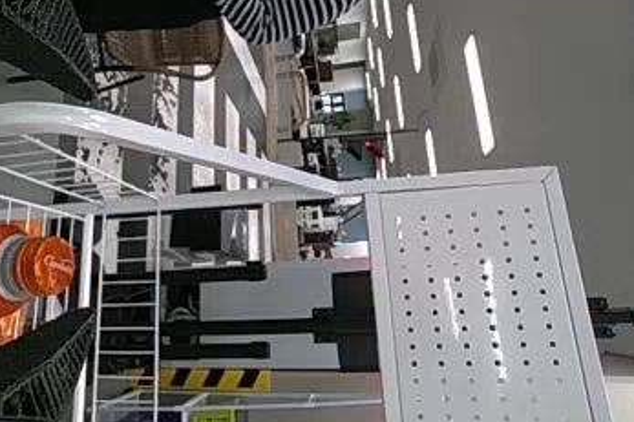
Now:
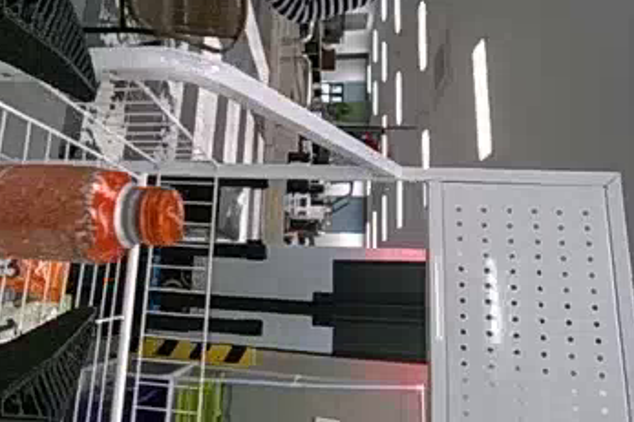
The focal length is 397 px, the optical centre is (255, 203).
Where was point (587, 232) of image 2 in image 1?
[530, 230]
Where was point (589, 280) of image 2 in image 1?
[537, 280]
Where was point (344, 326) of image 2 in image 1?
[349, 340]
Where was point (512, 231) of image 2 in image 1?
[453, 236]
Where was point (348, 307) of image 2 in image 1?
[349, 321]
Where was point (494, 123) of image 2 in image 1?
[493, 116]
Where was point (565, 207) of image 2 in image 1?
[506, 206]
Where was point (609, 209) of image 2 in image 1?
[550, 204]
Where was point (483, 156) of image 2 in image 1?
[485, 153]
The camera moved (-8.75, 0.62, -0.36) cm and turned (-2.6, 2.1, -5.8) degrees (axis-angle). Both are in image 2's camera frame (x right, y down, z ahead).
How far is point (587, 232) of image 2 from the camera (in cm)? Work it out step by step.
Same point in image 1: (530, 230)
Lens distortion: small
Without the rotation = (530, 230) rotated by (2.6, -2.1, 5.8) degrees = (505, 238)
Shift in x = 505 - 587 = -82 px
Pixels from centre = 505 - 255 = 250 px
Depth = (focal length * move right - pixels from centre * move ahead) / shift = (397 * (-8.75) - 250 * (-0.36)) / (-82) = (-3473.75 - (-90)) / (-82) = -3383.75 / (-82) = 41.3 cm
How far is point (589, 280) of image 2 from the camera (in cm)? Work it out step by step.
Same point in image 1: (537, 280)
Lens distortion: small
Without the rotation = (537, 280) rotated by (2.6, -2.1, 5.8) degrees = (505, 286)
Shift in x = 505 - 589 = -84 px
Pixels from centre = 505 - 255 = 250 px
Depth = (focal length * move right - pixels from centre * move ahead) / shift = (397 * (-8.75) - 250 * (-0.36)) / (-84) = (-3473.75 - (-90)) / (-84) = -3383.75 / (-84) = 40.3 cm
